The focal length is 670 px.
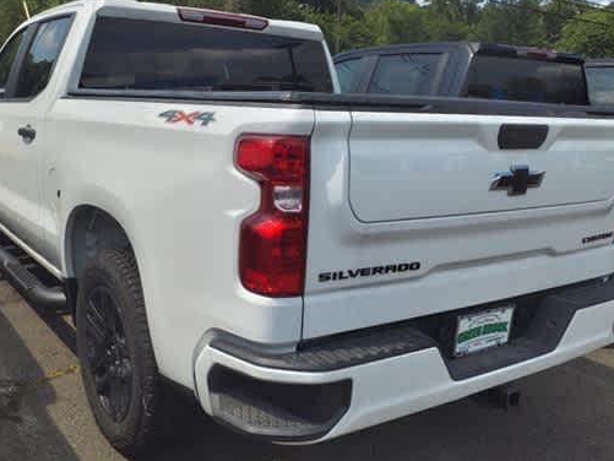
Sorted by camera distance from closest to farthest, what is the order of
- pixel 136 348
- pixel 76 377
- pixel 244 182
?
1. pixel 244 182
2. pixel 136 348
3. pixel 76 377

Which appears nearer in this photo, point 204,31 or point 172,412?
point 172,412

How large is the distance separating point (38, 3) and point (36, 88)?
42471mm

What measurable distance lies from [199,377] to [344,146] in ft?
2.94

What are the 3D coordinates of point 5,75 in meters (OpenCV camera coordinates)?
(-2.07, -1.06, 4.53)

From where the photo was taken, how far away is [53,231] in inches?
134

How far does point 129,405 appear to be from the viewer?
106 inches

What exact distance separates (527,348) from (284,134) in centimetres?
145

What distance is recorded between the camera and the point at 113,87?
11.8ft

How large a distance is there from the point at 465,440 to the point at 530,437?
34cm

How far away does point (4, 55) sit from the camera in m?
4.71

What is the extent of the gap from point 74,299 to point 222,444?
1050 millimetres

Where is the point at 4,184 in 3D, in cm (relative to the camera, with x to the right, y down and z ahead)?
(-195, -30, 425)

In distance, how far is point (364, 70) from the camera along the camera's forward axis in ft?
20.3

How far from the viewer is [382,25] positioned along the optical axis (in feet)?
235

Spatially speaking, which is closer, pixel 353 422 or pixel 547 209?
pixel 353 422

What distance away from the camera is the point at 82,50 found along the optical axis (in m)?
3.42

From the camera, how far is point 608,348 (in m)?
4.55

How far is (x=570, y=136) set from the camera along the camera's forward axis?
2736 mm

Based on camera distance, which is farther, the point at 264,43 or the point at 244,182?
the point at 264,43

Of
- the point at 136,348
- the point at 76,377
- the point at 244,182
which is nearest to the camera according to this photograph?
the point at 244,182

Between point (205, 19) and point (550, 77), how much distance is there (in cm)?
296

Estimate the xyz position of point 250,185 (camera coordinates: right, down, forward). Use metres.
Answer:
(-0.17, -0.14, 2.01)
